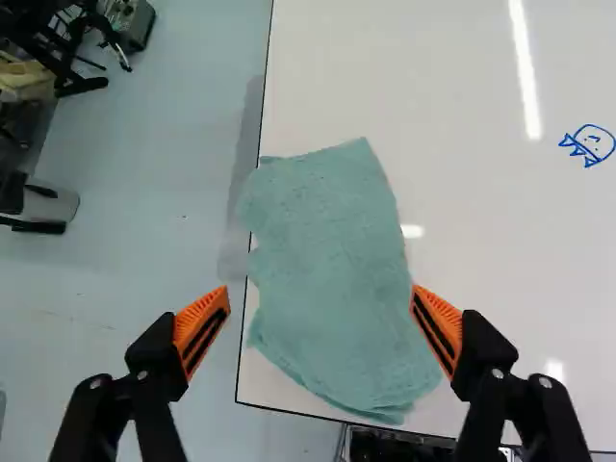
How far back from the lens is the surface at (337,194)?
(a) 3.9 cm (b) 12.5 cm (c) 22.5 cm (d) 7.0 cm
c
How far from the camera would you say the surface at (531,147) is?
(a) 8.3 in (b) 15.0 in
a
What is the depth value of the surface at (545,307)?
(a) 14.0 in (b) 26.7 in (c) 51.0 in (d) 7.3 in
d
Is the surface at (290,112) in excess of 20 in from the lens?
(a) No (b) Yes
a
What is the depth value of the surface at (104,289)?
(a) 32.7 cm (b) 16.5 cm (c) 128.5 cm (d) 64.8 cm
c
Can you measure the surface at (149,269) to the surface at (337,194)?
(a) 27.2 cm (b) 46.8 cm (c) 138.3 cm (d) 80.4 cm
c
